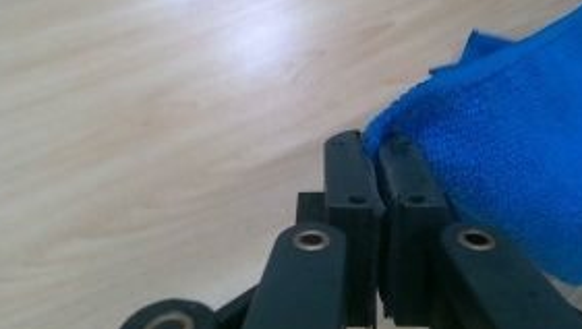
<question>What's the depth to point (56, 263)?
a) 44 cm b) 21 cm</question>
<answer>b</answer>
<question>What's the distance to point (187, 81) from the camera position?
a) 44 cm b) 103 cm c) 28 cm d) 67 cm</question>
<answer>c</answer>
<question>How far off is point (201, 19) from whoever took this picture?
a) 69 cm b) 16 cm c) 33 cm</question>
<answer>c</answer>
<question>please estimate depth for point (226, 75)
a) 55 cm b) 29 cm</question>
<answer>b</answer>
<question>What's nearer the camera in this picture, point (195, 94) or point (48, 319)?
a) point (48, 319) b) point (195, 94)</question>
<answer>a</answer>
<question>How far into the scene is point (280, 185), counting from the camera?
a) 24 cm b) 12 cm</question>
<answer>a</answer>
<question>For the log: distance between point (201, 19) and point (226, 75)?
a) 7 cm b) 10 cm</question>
<answer>a</answer>
